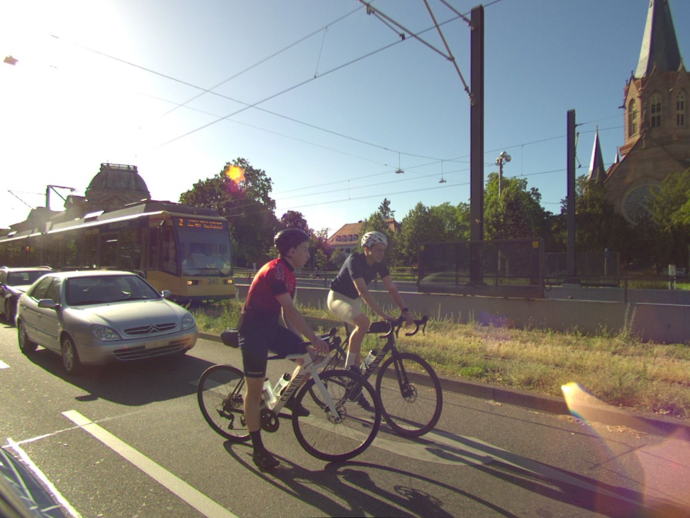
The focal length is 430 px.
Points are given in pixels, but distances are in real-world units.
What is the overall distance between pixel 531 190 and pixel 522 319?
2775 inches

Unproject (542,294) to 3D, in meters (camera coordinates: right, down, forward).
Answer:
(4.03, 0.70, 8.71)

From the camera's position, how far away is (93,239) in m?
16.6

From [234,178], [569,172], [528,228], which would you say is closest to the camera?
[569,172]

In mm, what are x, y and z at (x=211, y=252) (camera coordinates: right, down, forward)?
(-4641, -221, 15135)

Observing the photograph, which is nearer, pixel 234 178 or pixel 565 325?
pixel 565 325

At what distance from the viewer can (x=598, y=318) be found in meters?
8.05

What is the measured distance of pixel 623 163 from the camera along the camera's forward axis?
7739 cm

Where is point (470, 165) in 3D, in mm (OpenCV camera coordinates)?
(2944, -2136, 9991)

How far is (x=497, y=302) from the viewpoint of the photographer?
9.43m

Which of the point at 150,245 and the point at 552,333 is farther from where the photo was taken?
the point at 150,245

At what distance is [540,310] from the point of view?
8808 millimetres

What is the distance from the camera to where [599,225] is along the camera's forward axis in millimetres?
59106

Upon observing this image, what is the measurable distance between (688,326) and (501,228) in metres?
28.2

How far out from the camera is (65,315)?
243 inches

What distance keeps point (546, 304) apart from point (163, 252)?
10625 mm

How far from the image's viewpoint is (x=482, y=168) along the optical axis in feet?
32.6

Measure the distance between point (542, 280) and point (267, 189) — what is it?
234ft

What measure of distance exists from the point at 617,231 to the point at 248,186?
184 feet

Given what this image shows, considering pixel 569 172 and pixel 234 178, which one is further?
pixel 234 178

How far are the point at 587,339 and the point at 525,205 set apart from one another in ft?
96.1

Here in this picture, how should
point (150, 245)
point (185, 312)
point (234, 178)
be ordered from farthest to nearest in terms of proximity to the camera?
point (234, 178)
point (150, 245)
point (185, 312)

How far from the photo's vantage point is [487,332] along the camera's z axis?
8.74 m
